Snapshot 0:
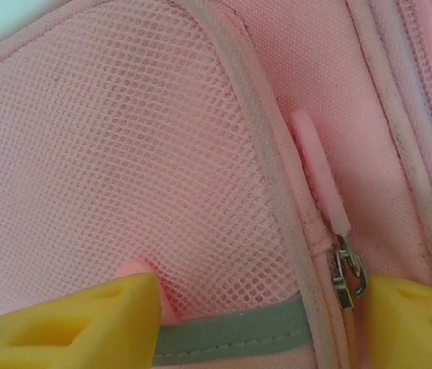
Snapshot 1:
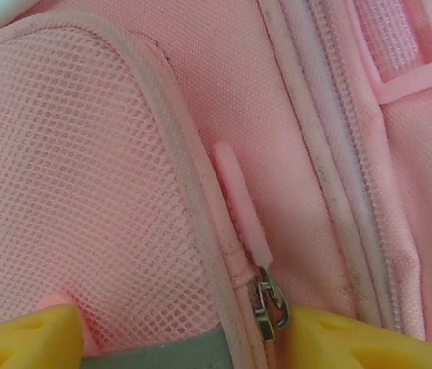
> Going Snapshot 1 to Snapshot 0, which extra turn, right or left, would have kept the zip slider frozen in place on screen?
right
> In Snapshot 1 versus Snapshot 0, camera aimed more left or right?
right
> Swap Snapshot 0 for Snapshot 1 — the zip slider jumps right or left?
left
